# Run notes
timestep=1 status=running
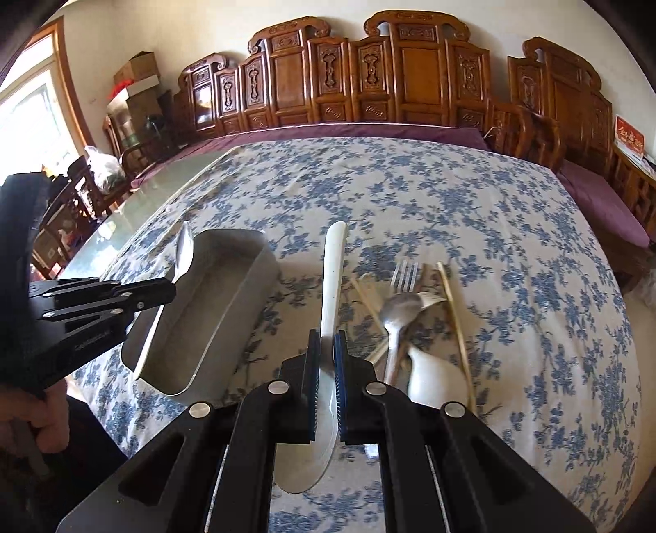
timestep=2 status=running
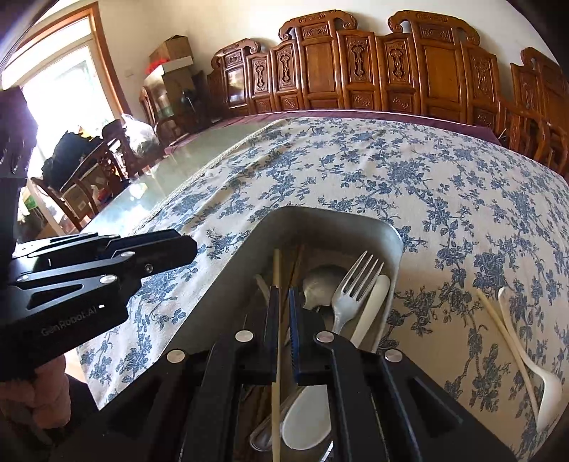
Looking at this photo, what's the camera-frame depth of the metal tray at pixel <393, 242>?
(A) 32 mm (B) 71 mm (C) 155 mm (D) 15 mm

(C) 155 mm

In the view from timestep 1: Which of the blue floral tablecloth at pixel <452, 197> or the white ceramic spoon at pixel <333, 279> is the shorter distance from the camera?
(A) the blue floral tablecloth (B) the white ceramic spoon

(B) the white ceramic spoon

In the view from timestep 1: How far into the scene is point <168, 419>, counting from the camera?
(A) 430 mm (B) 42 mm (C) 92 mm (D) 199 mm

(D) 199 mm

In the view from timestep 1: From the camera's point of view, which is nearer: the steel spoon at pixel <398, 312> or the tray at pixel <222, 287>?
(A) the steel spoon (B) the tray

(A) the steel spoon

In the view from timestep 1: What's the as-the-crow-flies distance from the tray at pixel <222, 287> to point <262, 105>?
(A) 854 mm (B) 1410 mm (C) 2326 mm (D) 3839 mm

(B) 1410 mm

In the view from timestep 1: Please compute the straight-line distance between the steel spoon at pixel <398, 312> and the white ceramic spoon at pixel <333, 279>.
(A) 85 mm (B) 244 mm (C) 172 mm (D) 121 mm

(D) 121 mm

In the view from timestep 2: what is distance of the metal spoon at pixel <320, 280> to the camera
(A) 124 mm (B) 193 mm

(B) 193 mm

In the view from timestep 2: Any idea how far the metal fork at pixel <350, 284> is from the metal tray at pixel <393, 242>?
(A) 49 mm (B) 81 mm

(A) 49 mm

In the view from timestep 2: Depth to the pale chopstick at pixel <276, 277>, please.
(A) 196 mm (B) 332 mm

(A) 196 mm

